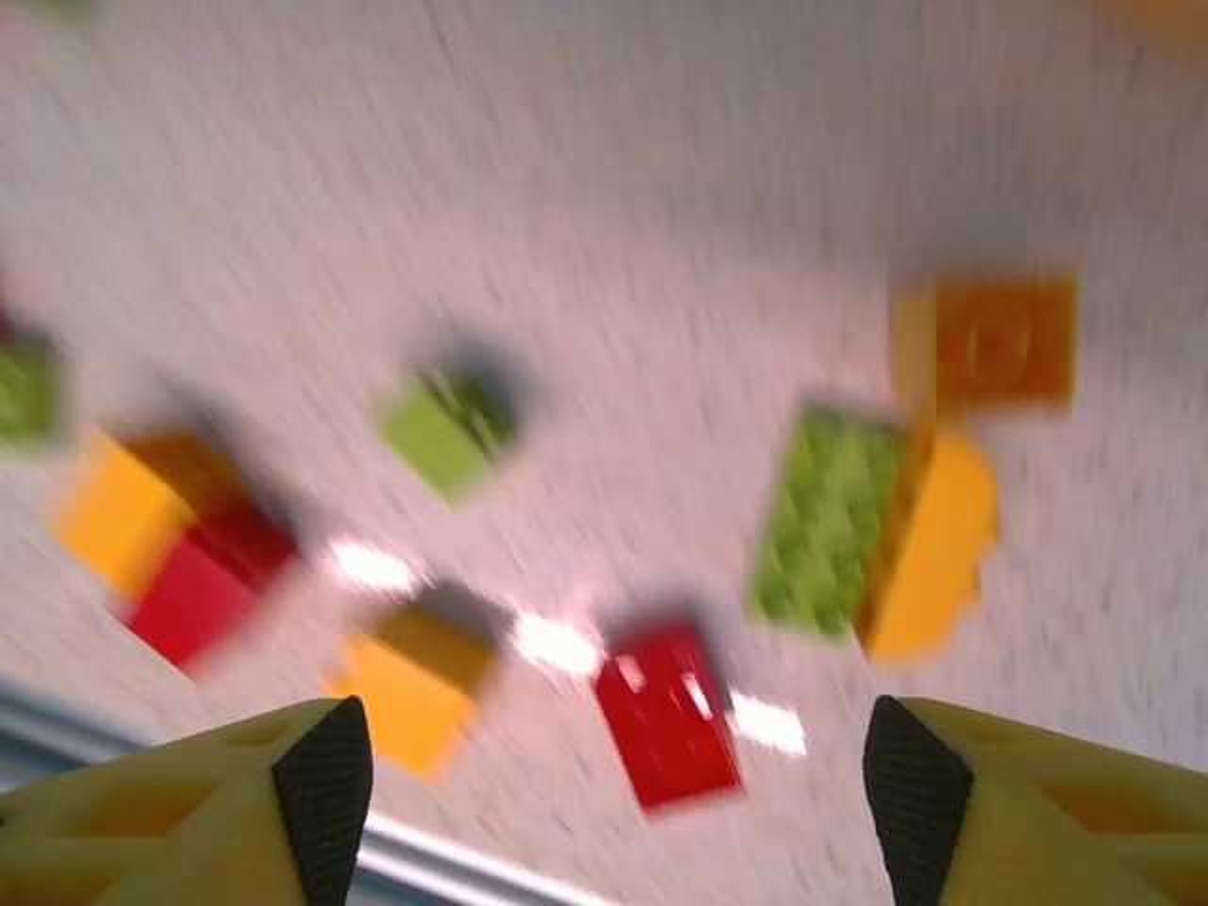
For the red cube at column 655, row 687, the width is 1.3 inches.
Measured across, the light green lego at column 840, row 467 comes to 1.2 inches.
Measured end to end, the red cube at column 655, row 687 is approximately 1.9 inches.
